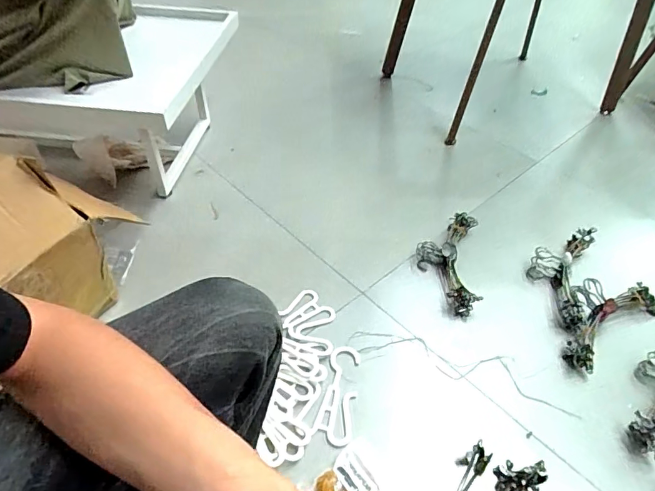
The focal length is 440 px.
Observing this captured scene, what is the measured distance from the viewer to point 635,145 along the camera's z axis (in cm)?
152.0

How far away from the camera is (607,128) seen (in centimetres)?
155.4

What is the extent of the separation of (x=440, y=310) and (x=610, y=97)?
121.4 cm

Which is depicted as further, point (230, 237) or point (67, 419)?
point (230, 237)

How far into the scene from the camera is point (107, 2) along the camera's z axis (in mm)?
908

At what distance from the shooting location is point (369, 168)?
1.311 meters

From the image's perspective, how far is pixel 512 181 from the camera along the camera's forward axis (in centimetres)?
129.7

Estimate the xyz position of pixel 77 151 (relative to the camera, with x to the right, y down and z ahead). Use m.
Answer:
(-0.684, -0.258, 1.213)

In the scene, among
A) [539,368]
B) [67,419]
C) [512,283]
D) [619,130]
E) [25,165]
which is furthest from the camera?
[619,130]

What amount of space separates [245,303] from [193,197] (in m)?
0.798

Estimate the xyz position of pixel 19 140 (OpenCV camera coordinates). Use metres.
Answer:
(-0.858, -0.293, 1.232)

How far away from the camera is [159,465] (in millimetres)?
302

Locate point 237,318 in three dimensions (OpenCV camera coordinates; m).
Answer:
(-0.085, 0.070, 0.419)

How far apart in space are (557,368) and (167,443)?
0.805 metres

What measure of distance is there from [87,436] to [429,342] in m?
0.701

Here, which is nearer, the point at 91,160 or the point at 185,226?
the point at 185,226

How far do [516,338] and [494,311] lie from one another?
0.072 m

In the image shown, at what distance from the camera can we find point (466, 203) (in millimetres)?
1171

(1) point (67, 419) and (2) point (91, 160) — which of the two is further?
(2) point (91, 160)

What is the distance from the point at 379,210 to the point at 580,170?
0.698 metres

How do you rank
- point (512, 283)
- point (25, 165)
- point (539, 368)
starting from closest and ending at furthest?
point (25, 165), point (539, 368), point (512, 283)

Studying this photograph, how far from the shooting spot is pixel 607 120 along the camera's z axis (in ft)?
5.193

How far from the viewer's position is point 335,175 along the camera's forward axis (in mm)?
1315
